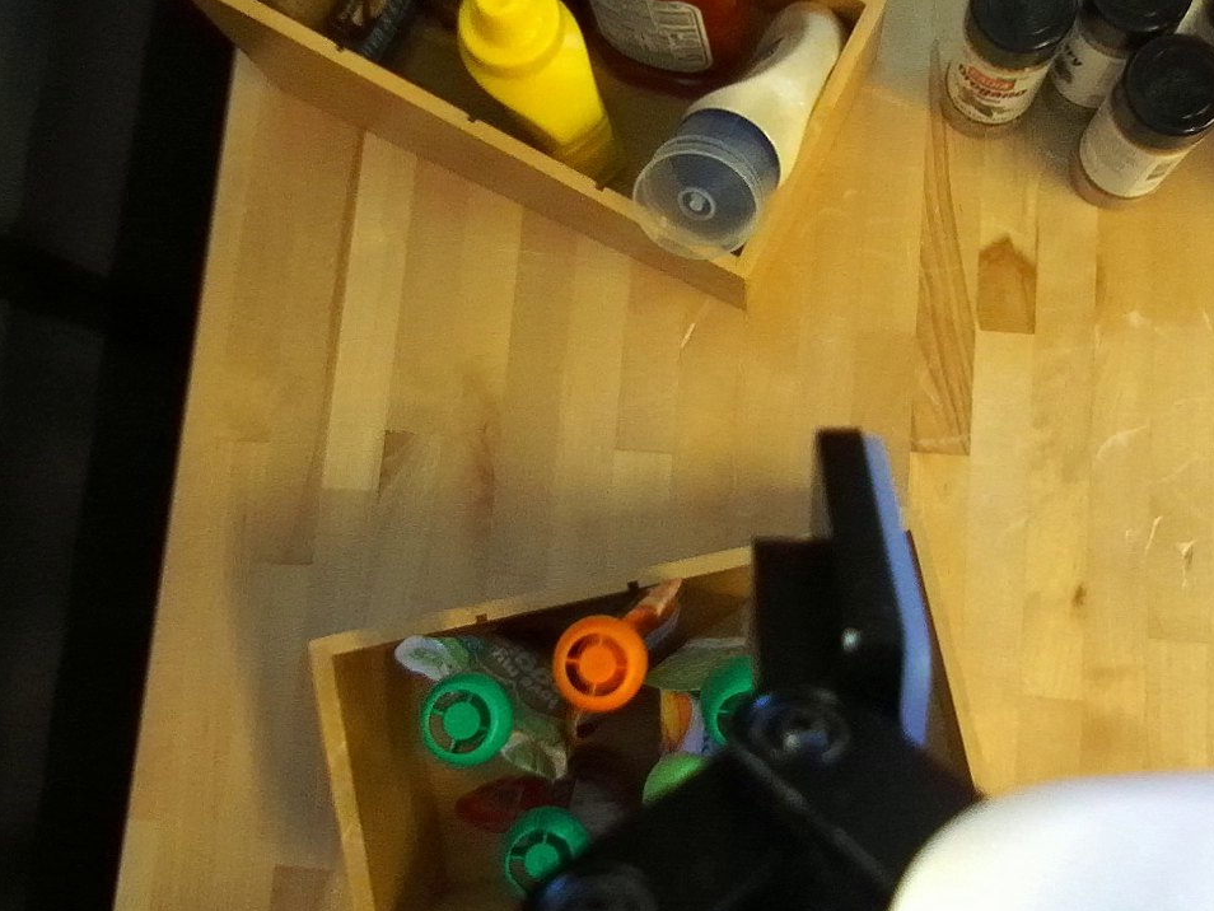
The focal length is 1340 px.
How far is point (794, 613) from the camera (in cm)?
12.7
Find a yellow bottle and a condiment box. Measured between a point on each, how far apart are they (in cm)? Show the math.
Yellow bottle: pixel (526, 55), depth ≈ 52.3 cm
Condiment box: pixel (442, 127), depth ≈ 59.2 cm
Gap in the image plane ≈ 4.8 cm
Depth gap = 59.2 - 52.3 = 6.9 cm
Distance = √(gap in the image plane² + depth gap²) = √(4.8² + 6.9²) = 8.4 cm
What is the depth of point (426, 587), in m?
0.64
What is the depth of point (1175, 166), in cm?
59.3
